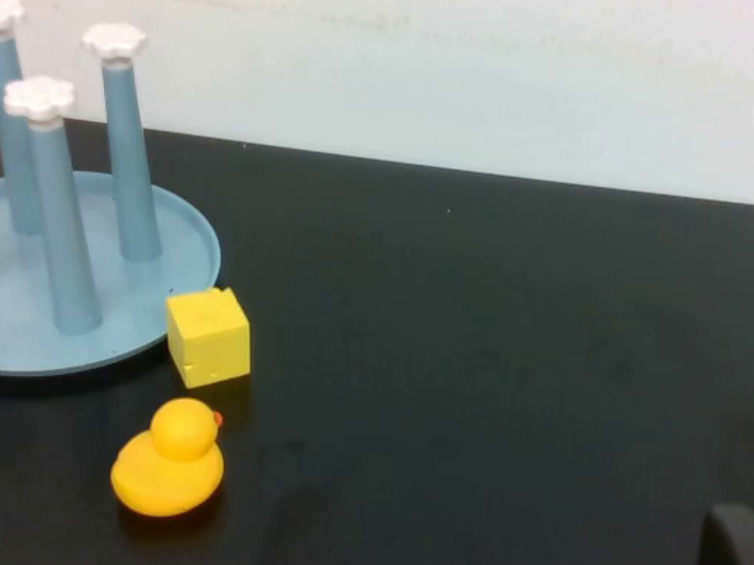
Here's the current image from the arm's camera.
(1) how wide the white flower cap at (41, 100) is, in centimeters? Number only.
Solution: 2.6
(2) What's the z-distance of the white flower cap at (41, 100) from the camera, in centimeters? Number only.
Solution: 34.2
